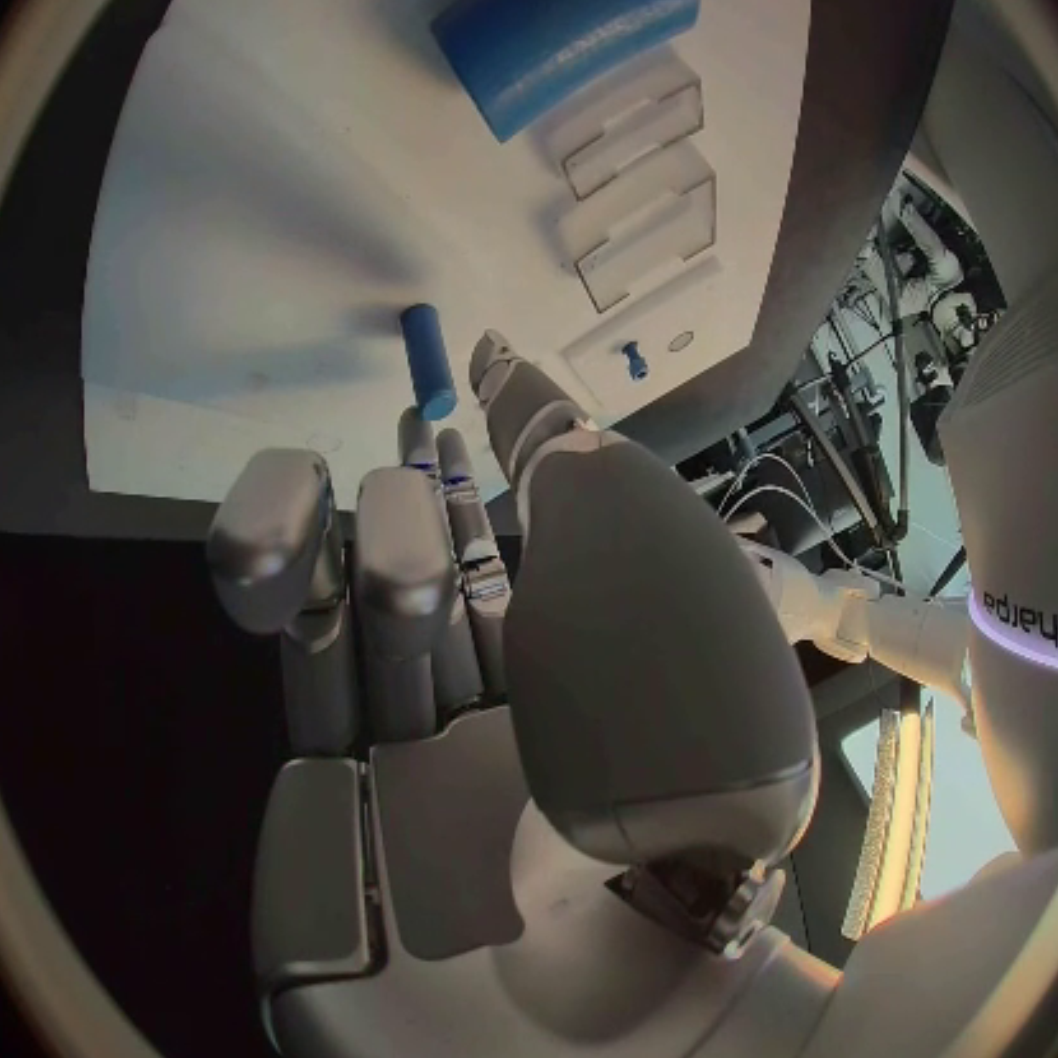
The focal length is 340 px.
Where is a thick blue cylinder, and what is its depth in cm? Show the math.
Location: (424, 337)
Edges: (418, 307), (440, 420)
Size in pixels = sqrt((440 - 418)^2 + (420 - 307)^2) = 115 px
Physical size ≈ 4.0 cm
Depth = focal length * physical size / size in pixels = 340 * 4.0 / 115 = 11.8 cm
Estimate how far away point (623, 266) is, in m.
0.137
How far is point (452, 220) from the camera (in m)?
0.107
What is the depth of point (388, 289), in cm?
12.1
